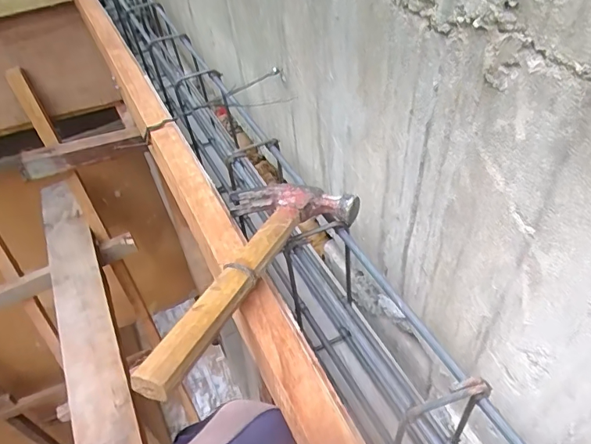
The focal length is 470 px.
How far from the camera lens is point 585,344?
329 millimetres

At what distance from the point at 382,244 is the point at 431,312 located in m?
0.094

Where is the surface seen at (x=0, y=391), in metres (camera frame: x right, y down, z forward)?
(-1.193, 0.686, 1.892)

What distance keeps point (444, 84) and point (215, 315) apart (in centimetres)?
23.7

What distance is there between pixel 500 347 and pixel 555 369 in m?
0.056

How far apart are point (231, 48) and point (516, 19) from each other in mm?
529

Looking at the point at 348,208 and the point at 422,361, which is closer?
the point at 348,208

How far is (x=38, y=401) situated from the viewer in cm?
196.4

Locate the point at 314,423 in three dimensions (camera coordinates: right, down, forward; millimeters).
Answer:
(13, 136, 317)

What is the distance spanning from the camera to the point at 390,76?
1.294 ft

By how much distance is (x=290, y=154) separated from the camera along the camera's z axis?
0.704m

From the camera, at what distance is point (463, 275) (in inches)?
16.64

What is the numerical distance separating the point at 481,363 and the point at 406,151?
0.222 metres

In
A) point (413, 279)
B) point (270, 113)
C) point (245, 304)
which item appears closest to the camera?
point (245, 304)

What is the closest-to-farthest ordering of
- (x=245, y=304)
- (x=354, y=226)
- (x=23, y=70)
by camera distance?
(x=245, y=304) < (x=354, y=226) < (x=23, y=70)

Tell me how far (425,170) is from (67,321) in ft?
3.281

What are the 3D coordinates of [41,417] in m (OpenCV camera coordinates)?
(-1.171, 0.902, 2.160)

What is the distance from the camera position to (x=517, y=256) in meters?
0.351

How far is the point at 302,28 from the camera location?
50.5 cm

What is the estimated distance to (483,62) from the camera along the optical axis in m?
0.300

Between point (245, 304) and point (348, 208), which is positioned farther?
point (348, 208)

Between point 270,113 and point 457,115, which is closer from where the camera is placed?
point 457,115

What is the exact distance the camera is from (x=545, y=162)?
29.5cm
